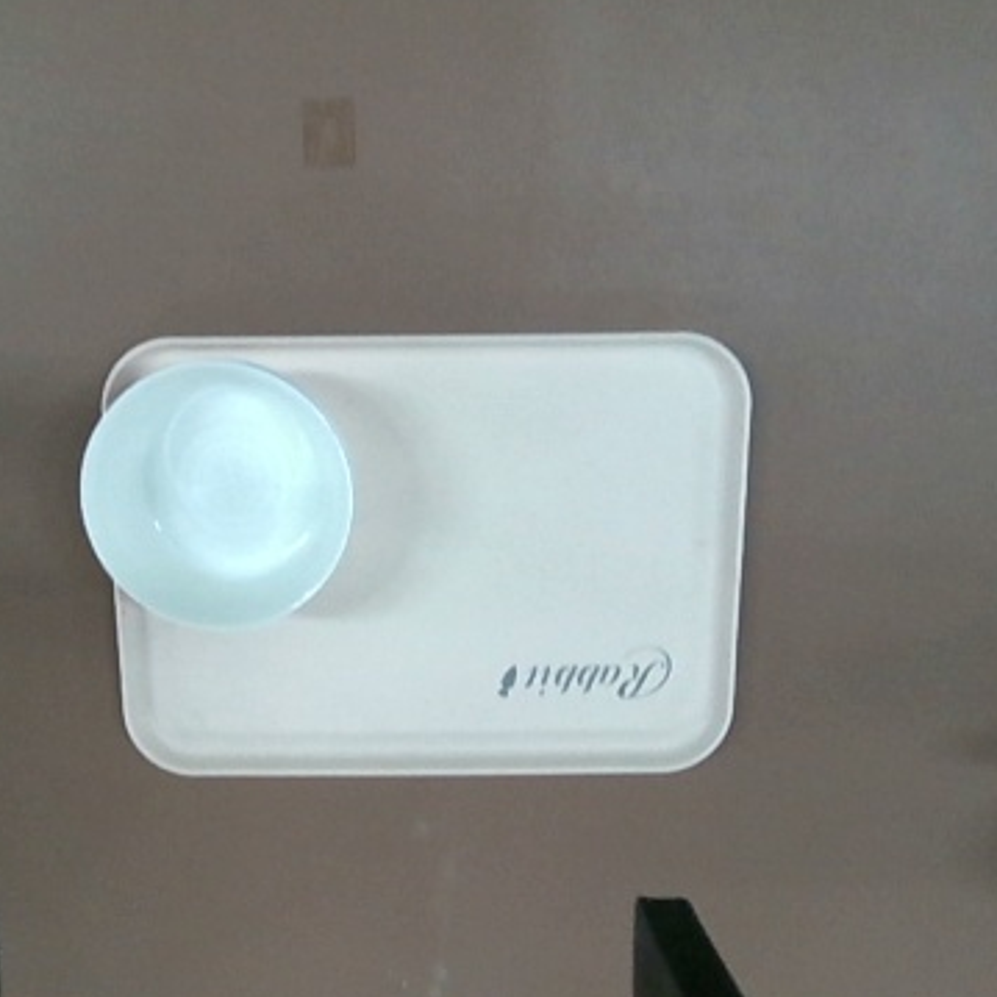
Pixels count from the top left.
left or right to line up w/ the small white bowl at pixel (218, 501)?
Left

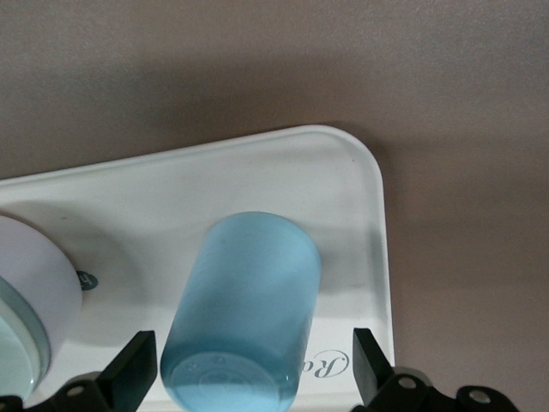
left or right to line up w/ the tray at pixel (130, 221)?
Left

